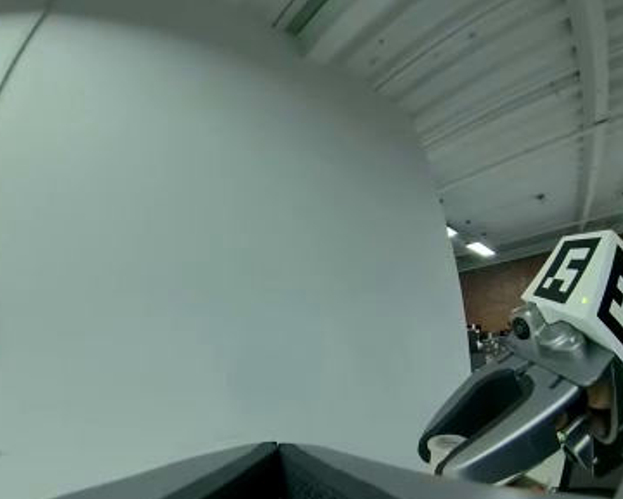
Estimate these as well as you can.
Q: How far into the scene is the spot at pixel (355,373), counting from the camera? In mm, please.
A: About 710 millimetres from the camera.
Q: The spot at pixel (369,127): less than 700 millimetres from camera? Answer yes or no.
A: no
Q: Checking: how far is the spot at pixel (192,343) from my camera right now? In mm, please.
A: That's 454 millimetres.
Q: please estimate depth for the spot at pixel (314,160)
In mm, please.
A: That's 904 millimetres.
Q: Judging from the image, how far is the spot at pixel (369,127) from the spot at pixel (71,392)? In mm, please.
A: Just about 1487 millimetres.
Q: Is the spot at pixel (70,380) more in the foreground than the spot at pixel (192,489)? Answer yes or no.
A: no
